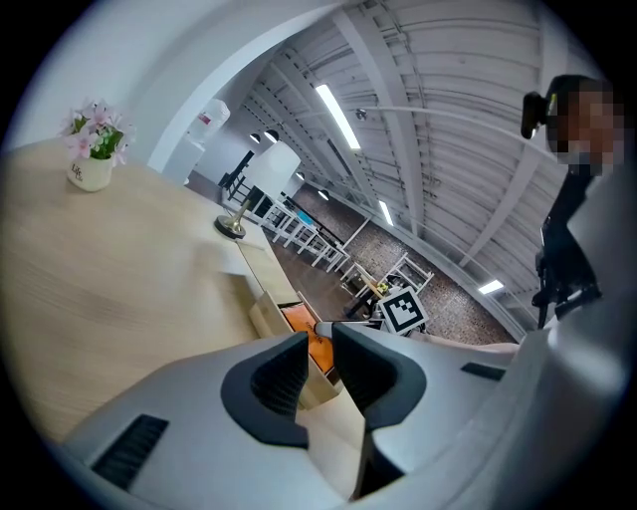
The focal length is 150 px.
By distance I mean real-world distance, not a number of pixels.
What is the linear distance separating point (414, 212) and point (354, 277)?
255.8cm

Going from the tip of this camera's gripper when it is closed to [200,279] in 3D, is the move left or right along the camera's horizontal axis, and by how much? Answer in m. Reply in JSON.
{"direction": "left", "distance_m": 0.271}

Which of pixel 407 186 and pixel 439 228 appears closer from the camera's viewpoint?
pixel 407 186

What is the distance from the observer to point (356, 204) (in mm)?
4626

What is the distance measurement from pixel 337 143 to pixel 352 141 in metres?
1.322

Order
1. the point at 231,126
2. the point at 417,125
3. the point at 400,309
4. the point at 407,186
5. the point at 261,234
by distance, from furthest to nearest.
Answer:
the point at 231,126 → the point at 407,186 → the point at 417,125 → the point at 261,234 → the point at 400,309

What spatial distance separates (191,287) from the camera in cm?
24.2

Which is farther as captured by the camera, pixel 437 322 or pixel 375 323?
pixel 437 322

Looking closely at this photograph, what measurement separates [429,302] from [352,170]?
14.192 ft

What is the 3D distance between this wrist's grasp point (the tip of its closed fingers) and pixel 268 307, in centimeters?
21.1

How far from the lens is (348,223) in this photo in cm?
466.9

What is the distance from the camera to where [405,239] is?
428.1 cm

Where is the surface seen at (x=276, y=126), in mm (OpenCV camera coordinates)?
(-1419, -3981, 3870)

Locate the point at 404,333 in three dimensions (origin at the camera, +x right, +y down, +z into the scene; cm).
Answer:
(13.5, 13.3, 20.7)

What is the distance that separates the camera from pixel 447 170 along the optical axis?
182.4 cm

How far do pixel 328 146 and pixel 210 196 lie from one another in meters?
3.246

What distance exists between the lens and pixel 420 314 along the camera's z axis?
0.672 ft

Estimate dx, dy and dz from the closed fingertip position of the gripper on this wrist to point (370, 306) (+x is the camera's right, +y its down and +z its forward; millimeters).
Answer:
(1132, 1215, 3113)

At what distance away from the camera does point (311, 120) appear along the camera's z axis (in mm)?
3096

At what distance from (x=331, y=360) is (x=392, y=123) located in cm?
244.1

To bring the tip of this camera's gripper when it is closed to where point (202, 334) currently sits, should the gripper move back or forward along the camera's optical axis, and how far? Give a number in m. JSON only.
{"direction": "forward", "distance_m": 0.081}

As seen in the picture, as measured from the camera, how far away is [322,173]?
173.92 inches

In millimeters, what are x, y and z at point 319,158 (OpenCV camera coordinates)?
(-25, -2829, 4197)

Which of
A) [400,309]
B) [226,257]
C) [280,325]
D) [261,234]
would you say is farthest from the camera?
[261,234]

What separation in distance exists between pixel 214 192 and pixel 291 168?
12.598 feet

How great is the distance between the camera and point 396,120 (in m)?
1.413

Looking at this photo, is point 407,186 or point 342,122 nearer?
point 342,122
